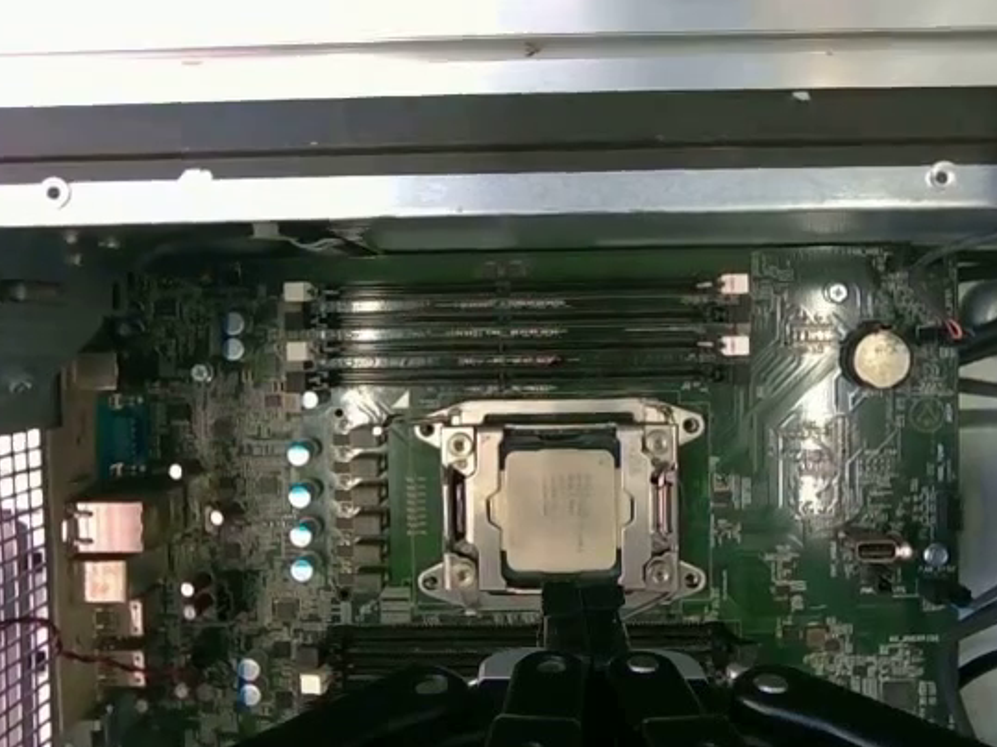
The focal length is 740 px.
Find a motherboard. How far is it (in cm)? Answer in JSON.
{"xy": [357, 453], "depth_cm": 26.3}
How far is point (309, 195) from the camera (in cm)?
11.4
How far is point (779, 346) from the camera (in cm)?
26.1
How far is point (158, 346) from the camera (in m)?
0.266
